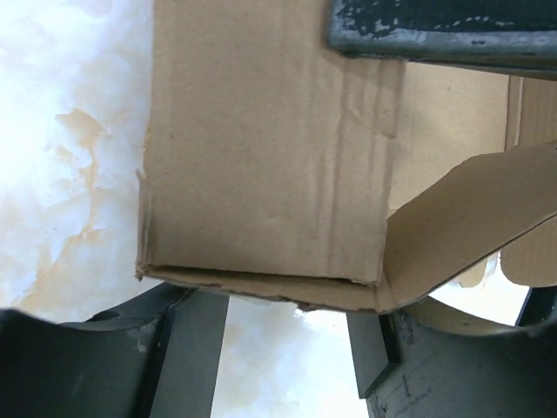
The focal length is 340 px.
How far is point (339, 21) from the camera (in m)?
0.072
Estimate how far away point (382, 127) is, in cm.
7.6
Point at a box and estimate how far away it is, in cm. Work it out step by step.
Location: (270, 152)
Edge pixels: (340, 309), (360, 60)
Size in the image = sqrt((360 - 340)^2 + (309 - 60)^2) = 250 px
Real size: about 5.5 cm
Depth = focal length * real size / size in the image = 340 * 5.5 / 250 = 7.5 cm
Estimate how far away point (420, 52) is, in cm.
6.8
